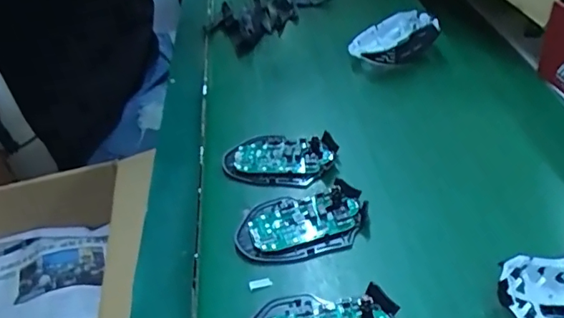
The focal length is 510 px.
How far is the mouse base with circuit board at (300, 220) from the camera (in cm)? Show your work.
Edges: (235, 248), (368, 204)
True span ≈ 12.2 cm
Apparent span = √((368 − 235)² + (248 − 204)²) = 140 px
Depth = focal length × true span ÷ apparent span = 510 × 12.2 ÷ 140 = 44.4 cm
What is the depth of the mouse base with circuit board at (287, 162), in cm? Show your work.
Edges: (222, 166), (337, 157)
True span ≈ 11.6 cm
Apparent span = √((337 − 222)² + (166 − 157)²) = 115 px
Depth = focal length × true span ÷ apparent span = 510 × 11.6 ÷ 115 = 51.4 cm
